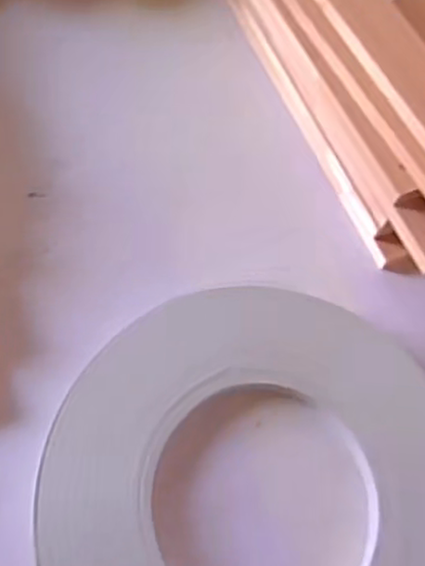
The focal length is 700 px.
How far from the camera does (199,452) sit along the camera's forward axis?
58.5 cm

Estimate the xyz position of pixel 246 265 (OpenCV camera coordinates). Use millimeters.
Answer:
(32, -19, 675)

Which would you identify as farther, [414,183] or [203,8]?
[203,8]

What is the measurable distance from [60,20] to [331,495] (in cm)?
55.1

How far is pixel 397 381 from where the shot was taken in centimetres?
59.3

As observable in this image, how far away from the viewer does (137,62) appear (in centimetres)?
74.2

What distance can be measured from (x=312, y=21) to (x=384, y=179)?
173 mm

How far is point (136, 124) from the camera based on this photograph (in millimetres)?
714

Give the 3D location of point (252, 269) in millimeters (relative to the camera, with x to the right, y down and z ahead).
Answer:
(38, -15, 674)

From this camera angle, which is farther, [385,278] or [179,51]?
[179,51]

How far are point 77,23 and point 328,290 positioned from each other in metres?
0.403

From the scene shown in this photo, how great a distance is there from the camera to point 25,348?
23.71 inches

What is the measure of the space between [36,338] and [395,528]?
12.67 inches

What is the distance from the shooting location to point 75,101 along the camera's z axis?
2.337ft

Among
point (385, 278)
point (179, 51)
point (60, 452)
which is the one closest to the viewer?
point (60, 452)

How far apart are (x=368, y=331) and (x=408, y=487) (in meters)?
0.121

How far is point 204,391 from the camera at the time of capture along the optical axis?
0.582 m

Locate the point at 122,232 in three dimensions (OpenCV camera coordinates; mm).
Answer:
(-87, -50, 671)

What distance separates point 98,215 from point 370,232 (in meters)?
0.260

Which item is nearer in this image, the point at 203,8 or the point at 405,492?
the point at 405,492

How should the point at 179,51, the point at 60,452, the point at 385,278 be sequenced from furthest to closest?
the point at 179,51 > the point at 385,278 > the point at 60,452

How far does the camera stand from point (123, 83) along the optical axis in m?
0.729

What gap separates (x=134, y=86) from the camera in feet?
2.394
